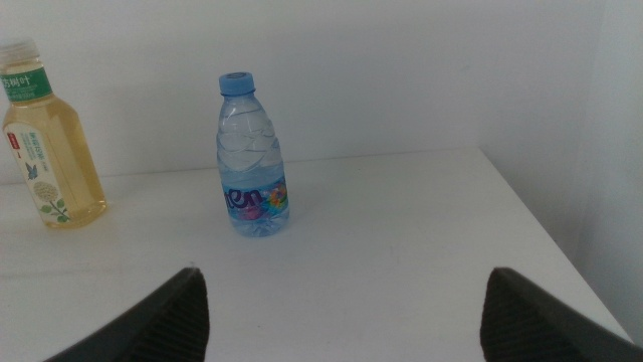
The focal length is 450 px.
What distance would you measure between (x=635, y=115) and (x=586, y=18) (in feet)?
0.46

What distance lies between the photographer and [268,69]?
597mm

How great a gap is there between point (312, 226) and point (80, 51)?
0.38 metres

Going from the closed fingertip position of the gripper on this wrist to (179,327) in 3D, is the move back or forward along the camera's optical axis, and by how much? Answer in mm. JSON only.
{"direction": "back", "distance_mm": 21}

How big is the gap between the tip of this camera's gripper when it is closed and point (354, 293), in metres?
0.28

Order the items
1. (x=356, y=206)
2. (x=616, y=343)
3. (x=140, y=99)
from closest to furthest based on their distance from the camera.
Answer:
(x=616, y=343), (x=356, y=206), (x=140, y=99)

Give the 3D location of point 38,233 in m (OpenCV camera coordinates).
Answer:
(-0.312, 0.059, 0.504)

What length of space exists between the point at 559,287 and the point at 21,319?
44.6cm

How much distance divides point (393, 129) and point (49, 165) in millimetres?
423

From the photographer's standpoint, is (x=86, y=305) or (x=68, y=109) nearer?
(x=86, y=305)

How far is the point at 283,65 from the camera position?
594 mm

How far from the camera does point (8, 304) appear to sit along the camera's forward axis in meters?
0.40

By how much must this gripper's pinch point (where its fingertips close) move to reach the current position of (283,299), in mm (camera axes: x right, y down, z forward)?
(-39, 70, 273)

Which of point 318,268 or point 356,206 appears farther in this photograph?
point 356,206

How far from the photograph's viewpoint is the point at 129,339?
0.08 m

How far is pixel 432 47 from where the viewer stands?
23.07 inches

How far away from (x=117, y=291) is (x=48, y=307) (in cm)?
5.4

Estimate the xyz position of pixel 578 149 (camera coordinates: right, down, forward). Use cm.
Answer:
(36.9, -4.5, 65.7)

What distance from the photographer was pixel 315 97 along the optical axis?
0.61 meters

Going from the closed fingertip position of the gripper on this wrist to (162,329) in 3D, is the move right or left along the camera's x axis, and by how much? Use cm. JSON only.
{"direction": "left", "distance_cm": 3.8}

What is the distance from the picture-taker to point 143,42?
22.77 inches

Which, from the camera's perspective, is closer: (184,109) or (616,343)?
(616,343)

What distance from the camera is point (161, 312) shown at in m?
0.09

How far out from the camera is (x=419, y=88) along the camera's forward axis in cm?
61.2

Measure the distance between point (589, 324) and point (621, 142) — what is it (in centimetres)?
56.2

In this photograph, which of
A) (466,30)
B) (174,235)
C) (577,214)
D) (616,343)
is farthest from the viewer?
(577,214)

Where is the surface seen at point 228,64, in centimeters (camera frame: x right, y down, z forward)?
(-12.1, -15.1, 59.3)
